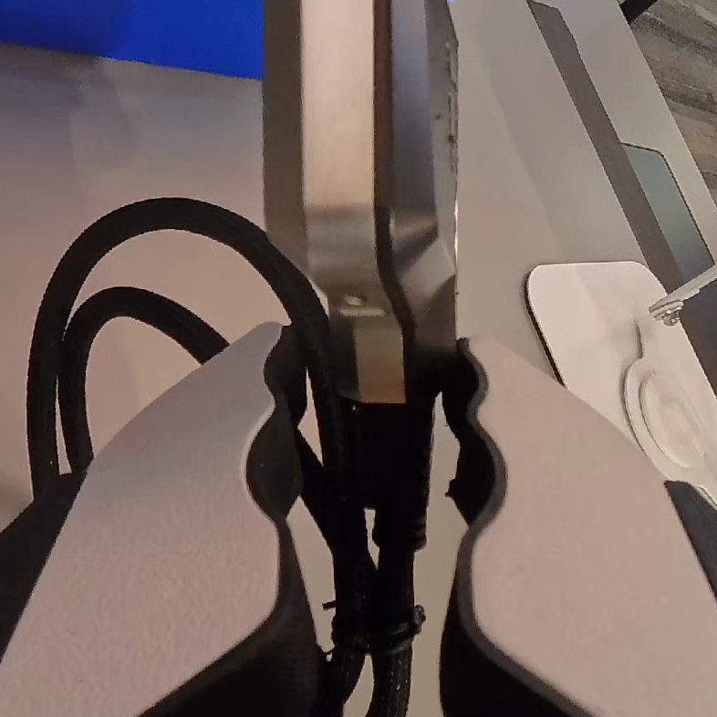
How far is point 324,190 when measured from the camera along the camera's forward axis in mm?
83

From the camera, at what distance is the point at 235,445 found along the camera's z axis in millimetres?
96

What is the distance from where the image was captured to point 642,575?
77 mm

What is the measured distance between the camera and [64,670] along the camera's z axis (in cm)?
6.7

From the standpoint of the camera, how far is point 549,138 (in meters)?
0.53

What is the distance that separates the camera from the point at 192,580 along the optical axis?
3.02 inches

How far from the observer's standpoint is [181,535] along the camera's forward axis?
82 mm

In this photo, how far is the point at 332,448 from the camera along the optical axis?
11.9 centimetres

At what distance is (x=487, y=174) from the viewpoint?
45.6cm

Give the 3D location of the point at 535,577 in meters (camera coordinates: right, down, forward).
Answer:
(0.019, 0.024, 0.076)

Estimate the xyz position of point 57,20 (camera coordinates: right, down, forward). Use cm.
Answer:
(-10.9, -12.2, 27.9)

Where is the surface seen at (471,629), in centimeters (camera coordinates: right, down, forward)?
(1.1, 2.7, 7.1)
